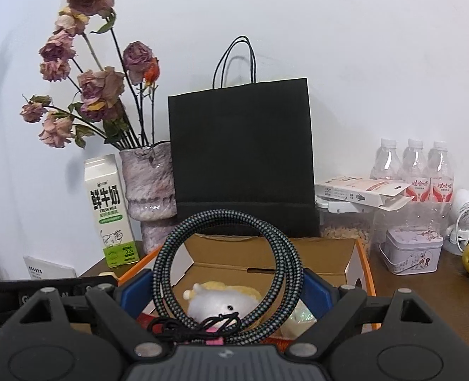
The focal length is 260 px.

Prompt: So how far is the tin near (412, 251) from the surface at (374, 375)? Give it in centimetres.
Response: 42.6 cm

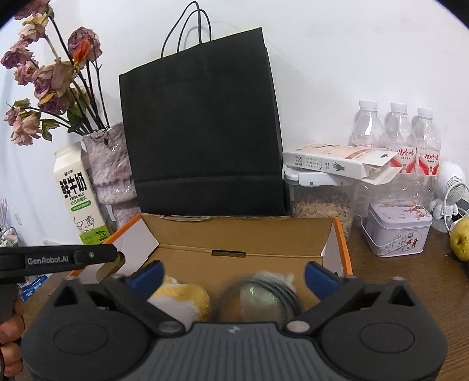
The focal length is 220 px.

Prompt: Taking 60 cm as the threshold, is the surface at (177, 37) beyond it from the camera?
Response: no

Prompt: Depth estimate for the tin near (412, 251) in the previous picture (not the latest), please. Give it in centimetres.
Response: 36.2 cm

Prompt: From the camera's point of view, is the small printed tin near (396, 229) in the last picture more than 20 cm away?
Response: yes

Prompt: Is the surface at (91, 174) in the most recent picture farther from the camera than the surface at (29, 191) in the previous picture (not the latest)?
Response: no

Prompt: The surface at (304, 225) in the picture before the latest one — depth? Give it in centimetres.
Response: 42.6 cm

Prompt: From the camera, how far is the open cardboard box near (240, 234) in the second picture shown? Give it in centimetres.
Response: 32.5 cm

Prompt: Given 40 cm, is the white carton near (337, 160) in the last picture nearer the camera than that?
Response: yes

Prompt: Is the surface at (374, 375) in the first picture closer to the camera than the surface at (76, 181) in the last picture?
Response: yes

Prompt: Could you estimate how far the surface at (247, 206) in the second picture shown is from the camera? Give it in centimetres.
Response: 31.6 cm

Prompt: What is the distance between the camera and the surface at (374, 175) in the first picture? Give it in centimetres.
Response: 46.1 cm

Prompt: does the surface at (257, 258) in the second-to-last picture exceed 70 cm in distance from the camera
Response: no

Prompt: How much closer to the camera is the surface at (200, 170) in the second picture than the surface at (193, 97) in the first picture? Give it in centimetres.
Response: 12.5 cm

